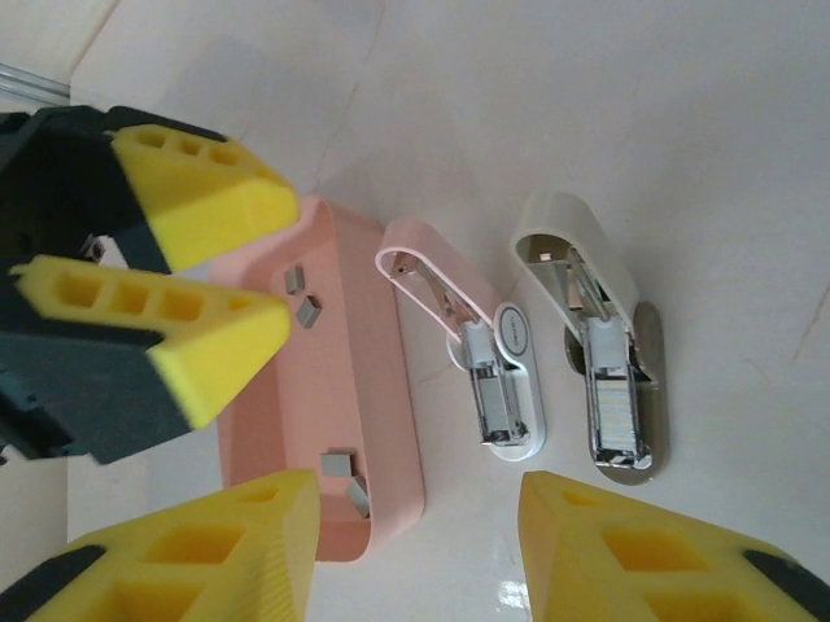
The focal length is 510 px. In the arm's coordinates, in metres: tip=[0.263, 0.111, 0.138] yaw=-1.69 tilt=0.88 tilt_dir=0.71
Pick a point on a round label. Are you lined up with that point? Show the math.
Round label: pixel (511, 323)
Where the gripper would land if lowered vertically: (629, 428)
Gap right in the picture: about -0.047 m
Gap up in the picture: about 0.039 m
Picture right, in the arm's axes = (cos(yaw), sin(yaw)) = (cos(-1.69), sin(-1.69)) = (-0.119, -0.993)
Picture up, in the arm's axes = (-sin(yaw), cos(yaw)) = (0.993, -0.119)
Move = gap right * picture right + gap up * picture up = -0.047 * (-0.119, -0.993) + 0.039 * (0.993, -0.119) = (0.044, 0.042) m
Target = tip + move = (0.263, 0.111) + (0.044, 0.042) = (0.307, 0.153) m
Length of the move = sqrt(0.044^2 + 0.042^2) = 0.061 m
Lined up (within 0.02 m)? 0.061 >= 0.02, so no
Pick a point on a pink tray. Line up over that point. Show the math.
Pink tray: pixel (332, 391)
Where the gripper would land if lowered vertically: (629, 428)
Gap right in the picture: about -0.179 m
Gap up in the picture: about 0.002 m
Picture right, in the arm's axes = (cos(yaw), sin(yaw)) = (cos(-1.69), sin(-1.69)) = (-0.119, -0.993)
Picture up, in the arm's axes = (-sin(yaw), cos(yaw)) = (0.993, -0.119)
Move = gap right * picture right + gap up * picture up = -0.179 * (-0.119, -0.993) + 0.002 * (0.993, -0.119) = (0.023, 0.178) m
Target = tip + move = (0.263, 0.111) + (0.023, 0.178) = (0.286, 0.289) m
Length of the move = sqrt(0.023^2 + 0.178^2) = 0.179 m
Lined up before moving (within 0.02 m)? 0.179 >= 0.02, so no
